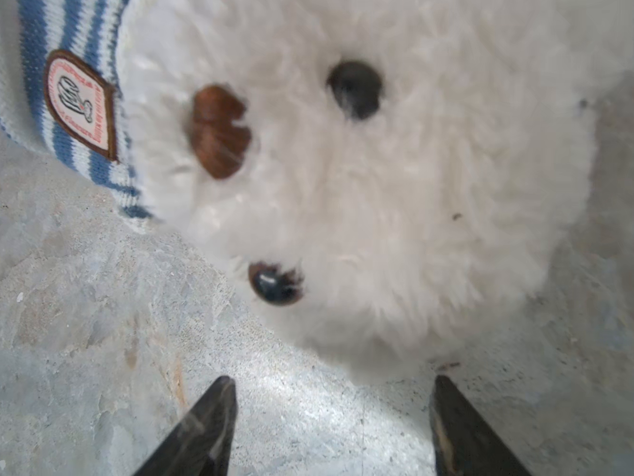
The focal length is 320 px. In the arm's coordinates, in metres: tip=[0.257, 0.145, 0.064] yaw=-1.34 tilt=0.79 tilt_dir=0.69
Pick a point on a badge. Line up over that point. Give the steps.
Badge: at (80, 104)
Where the gripper would land: (371, 359)
Error right in the picture ≈ -0.094 m
Error up in the picture ≈ 0.096 m
Picture right, in the arm's axes = (cos(yaw), sin(yaw)) = (cos(-1.34), sin(-1.34)) = (0.229, -0.973)
Picture up, in the arm's axes = (-sin(yaw), cos(yaw)) = (0.973, 0.229)
Move = error right · picture right + error up · picture up = -0.094 · (0.229, -0.973) + 0.096 · (0.973, 0.229) = (0.072, 0.113) m
New position = tip + move = (0.257, 0.145) + (0.072, 0.113) = (0.329, 0.258) m
Length of the move = √(0.072² + 0.113²) = 0.134 m
Already lined up (within 0.02 m)? 0.134 ≥ 0.02, so no
